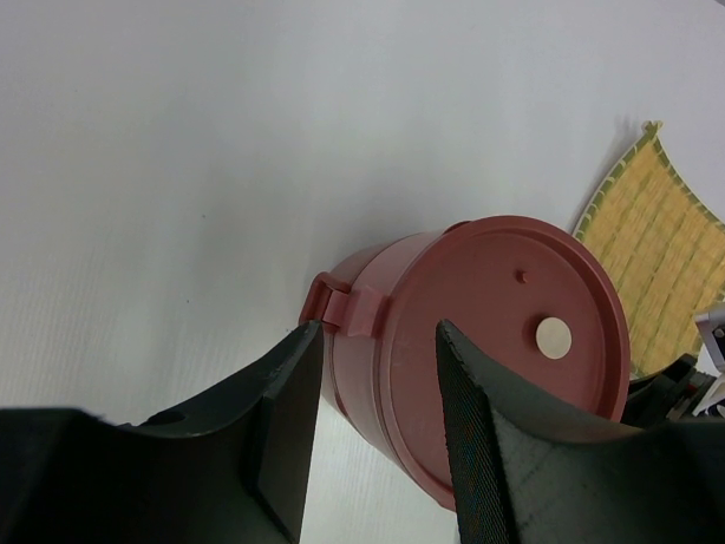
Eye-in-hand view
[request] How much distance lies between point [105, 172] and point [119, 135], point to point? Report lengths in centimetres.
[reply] 2.8 centimetres.
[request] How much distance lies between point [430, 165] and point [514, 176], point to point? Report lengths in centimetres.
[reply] 8.8 centimetres.
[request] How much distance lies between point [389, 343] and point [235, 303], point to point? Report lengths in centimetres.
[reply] 17.1 centimetres.
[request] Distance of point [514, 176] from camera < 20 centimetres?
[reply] No.
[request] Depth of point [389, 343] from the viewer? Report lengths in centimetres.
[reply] 20.1 centimetres.
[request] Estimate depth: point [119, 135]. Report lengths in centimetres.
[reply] 31.5 centimetres.
